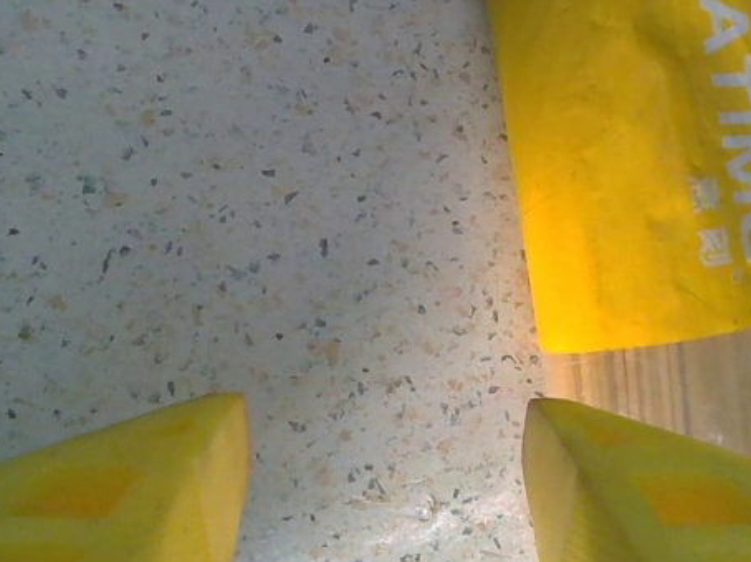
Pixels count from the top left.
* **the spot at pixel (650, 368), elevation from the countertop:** 0.9 inches
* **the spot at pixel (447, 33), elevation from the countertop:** 0.0 inches
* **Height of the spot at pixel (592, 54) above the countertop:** 0.9 inches
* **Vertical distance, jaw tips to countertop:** 2.3 inches
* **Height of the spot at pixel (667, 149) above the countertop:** 1.1 inches
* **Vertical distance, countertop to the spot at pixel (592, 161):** 0.8 inches
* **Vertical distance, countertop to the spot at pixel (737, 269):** 1.2 inches
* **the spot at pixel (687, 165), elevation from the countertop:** 1.1 inches
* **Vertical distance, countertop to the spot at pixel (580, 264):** 0.7 inches
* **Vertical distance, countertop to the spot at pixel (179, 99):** 0.0 inches
